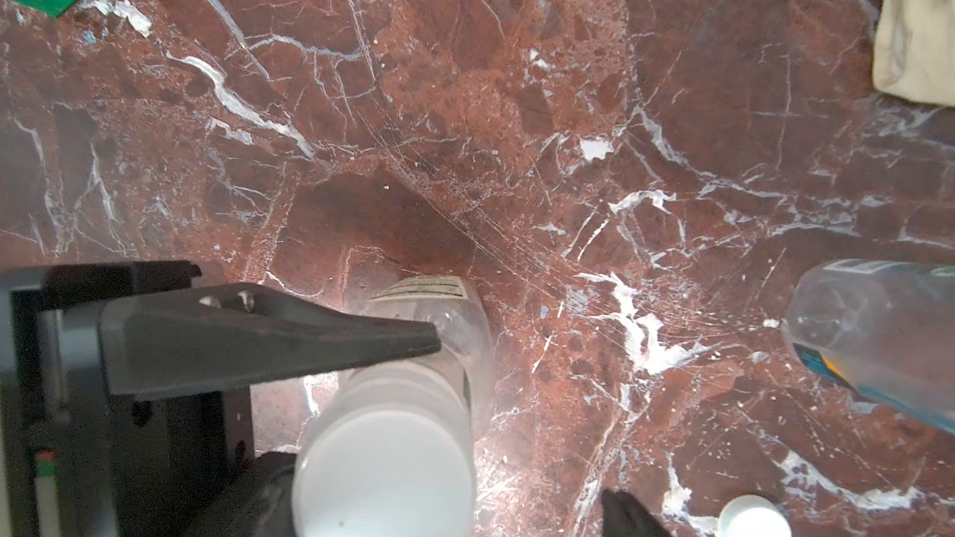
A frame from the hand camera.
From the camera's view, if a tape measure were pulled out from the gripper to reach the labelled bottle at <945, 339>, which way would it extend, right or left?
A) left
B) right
B)
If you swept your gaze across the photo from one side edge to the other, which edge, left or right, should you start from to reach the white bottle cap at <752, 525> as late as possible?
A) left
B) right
A)
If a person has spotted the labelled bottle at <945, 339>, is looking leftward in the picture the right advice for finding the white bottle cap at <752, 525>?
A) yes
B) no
A)
